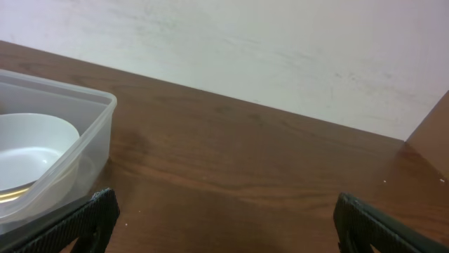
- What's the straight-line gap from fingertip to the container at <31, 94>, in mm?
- 304 mm
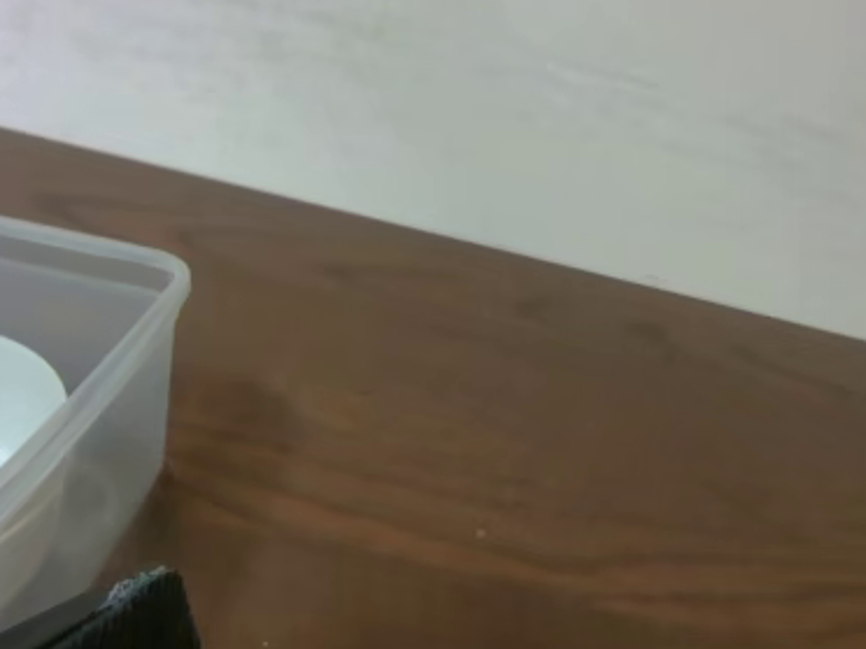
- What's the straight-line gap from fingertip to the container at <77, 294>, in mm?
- 262 mm
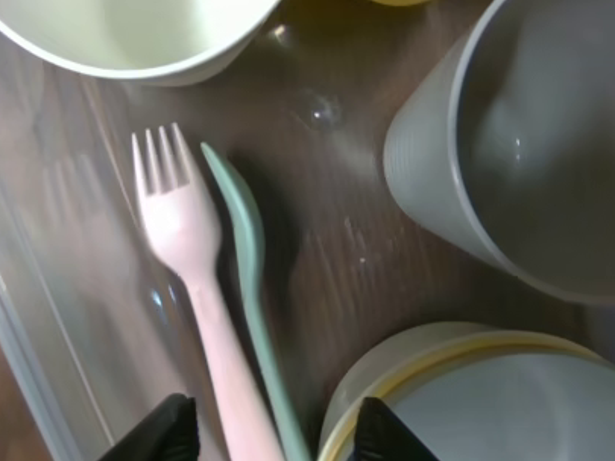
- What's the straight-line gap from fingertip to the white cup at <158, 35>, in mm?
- 148 mm
